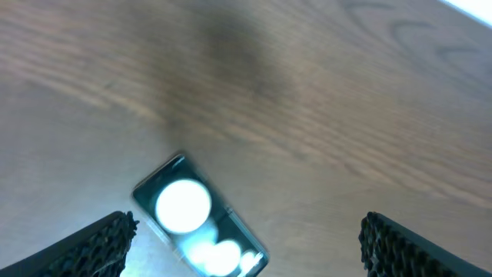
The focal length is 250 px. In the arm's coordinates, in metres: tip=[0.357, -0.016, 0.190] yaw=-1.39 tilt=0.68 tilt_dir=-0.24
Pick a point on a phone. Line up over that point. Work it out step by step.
Phone: at (185, 207)
Where the gripper would land: (192, 194)
Offset right in the picture ~ -0.006 m
Offset up in the picture ~ -0.013 m
Picture right, in the arm's axes = (cos(yaw), sin(yaw)) = (cos(-1.39), sin(-1.39)) = (0.180, -0.984)
Picture up, in the arm's axes = (-sin(yaw), cos(yaw)) = (0.984, 0.180)
Move = offset right * picture right + offset up * picture up = -0.006 * (0.180, -0.984) + (-0.013) * (0.984, 0.180) = (-0.014, 0.004) m
Target = tip + move = (0.357, -0.016) + (-0.014, 0.004) = (0.343, -0.012) m
Length of the move = sqrt((-0.014)**2 + 0.004**2) = 0.015 m
Lined up before the move (within 0.02 m)? 0.015 < 0.02, so yes
